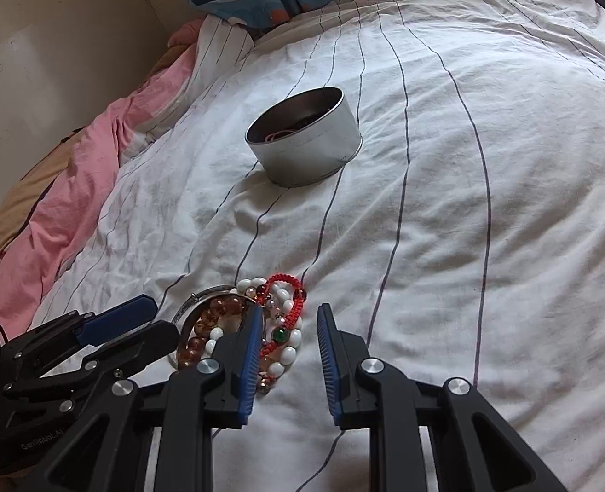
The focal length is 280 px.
Let me know whether point column 292, row 252 is farther from the camera than 43 cm.
A) No
B) Yes
A
I need to know which is nearer the camera, point column 440, row 231 or point column 360, row 344.
A) point column 360, row 344
B) point column 440, row 231
A
Tell me how far into the scene point column 374, row 268 sits, measured from the camera.
A) 22.3 cm
B) 10.3 cm
C) 15.2 cm
C
Now find how far point column 283, row 177 is from point column 440, row 231.
A) 14.0 cm
B) 7.6 cm
A
